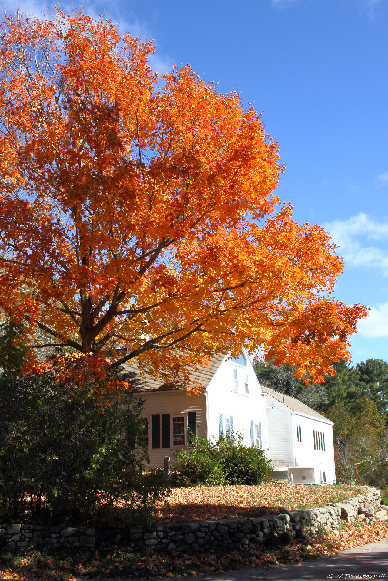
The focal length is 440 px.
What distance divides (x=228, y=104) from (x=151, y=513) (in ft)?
31.1

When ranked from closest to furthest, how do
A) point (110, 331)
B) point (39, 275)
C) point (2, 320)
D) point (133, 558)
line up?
point (133, 558)
point (39, 275)
point (110, 331)
point (2, 320)

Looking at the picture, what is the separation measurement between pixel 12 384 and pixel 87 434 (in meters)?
1.78

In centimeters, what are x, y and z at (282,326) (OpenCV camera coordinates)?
(230, 94, 1155)

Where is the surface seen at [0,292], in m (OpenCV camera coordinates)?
(-4.81, 0.04, 10.98)

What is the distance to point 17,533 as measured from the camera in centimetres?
823

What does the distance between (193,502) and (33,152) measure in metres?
9.81

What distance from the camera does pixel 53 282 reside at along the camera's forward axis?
10.8m

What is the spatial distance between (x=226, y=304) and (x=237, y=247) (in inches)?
62.0

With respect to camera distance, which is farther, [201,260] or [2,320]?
[2,320]

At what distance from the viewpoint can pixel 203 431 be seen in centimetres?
1964

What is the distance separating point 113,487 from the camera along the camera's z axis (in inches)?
337

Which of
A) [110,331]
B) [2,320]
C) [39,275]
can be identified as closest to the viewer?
[39,275]

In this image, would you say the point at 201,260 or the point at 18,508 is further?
the point at 201,260

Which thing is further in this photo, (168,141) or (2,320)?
(2,320)

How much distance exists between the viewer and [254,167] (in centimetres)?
1037

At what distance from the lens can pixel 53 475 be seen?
8.34 metres

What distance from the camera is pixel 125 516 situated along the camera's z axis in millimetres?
8336

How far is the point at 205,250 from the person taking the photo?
10812mm

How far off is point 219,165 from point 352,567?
8.67 m

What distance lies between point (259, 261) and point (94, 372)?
439 cm

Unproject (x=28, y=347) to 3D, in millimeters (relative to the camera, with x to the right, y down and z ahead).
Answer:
(-4014, 1390, 10750)

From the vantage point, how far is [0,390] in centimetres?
848
